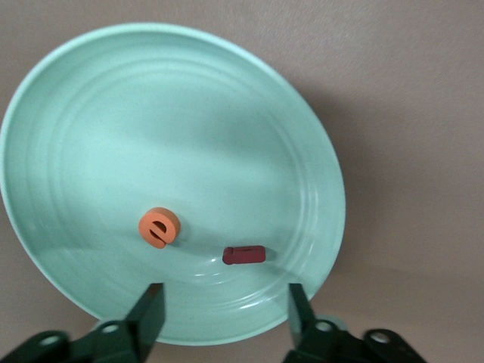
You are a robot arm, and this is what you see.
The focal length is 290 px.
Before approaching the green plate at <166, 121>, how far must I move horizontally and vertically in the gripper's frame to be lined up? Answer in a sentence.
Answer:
To center the green plate at <166, 121> on the tool axis, the gripper moves 3.4 cm left and 9.8 cm up.
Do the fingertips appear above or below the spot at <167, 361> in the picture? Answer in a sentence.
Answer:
The fingertips appear above the spot at <167, 361> in the picture.
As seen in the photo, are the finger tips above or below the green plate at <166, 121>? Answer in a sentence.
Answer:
In the photo, the finger tips are below the green plate at <166, 121>.
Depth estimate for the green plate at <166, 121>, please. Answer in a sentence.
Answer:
The green plate at <166, 121> sits 16.8 cm from the camera.
